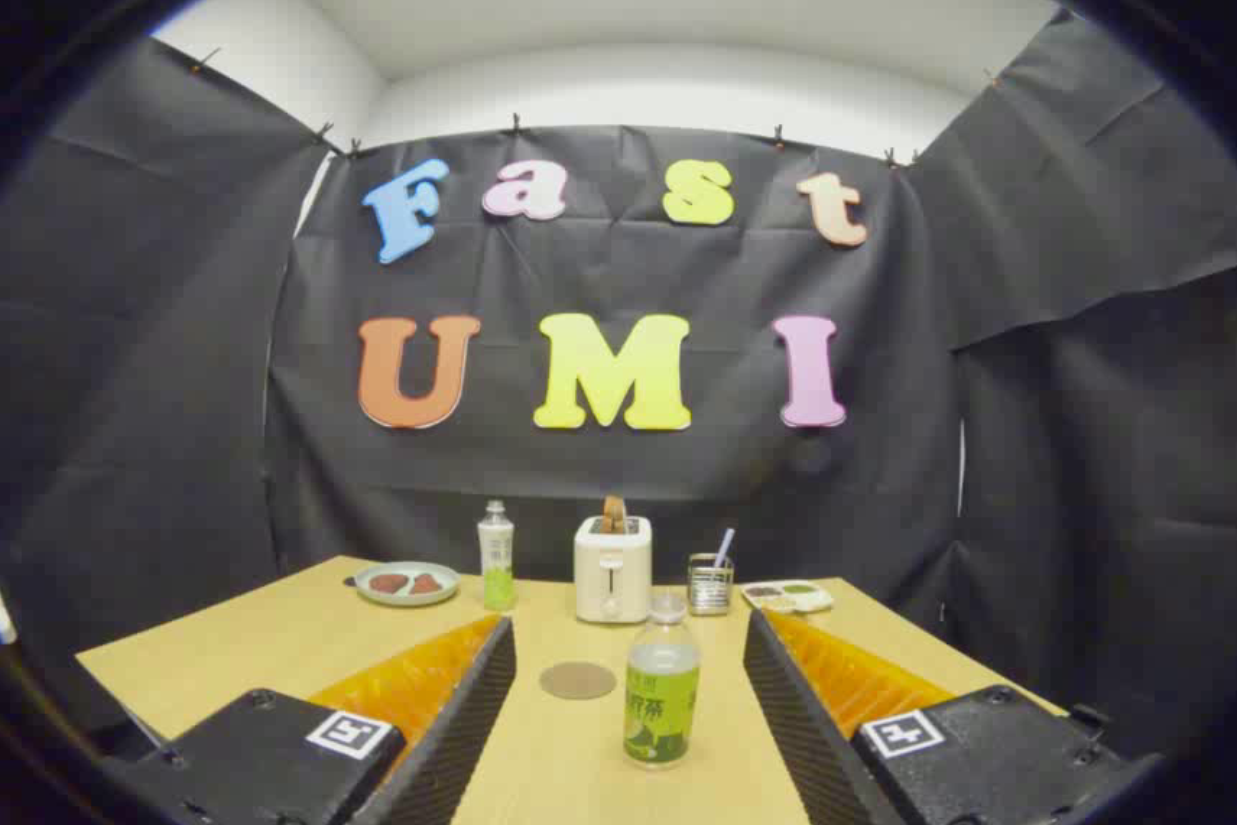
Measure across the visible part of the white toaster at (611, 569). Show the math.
True size ~ 12.3 cm
Edge pixels: (574, 569), (651, 569)
Size in pixels = 651 - 574 = 77 px
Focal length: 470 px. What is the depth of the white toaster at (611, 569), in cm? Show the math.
Distance from the camera = focal length * true size / size in pixels = 470 * 12.3 / 77 = 75.1 cm
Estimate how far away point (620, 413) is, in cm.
103.2
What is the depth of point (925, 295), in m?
1.009
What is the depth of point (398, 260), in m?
1.047
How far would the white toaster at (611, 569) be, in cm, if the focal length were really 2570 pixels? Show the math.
Distance from the camera = focal length * true size / size in pixels = 2570 * 12.3 / 77 = 410.5 cm
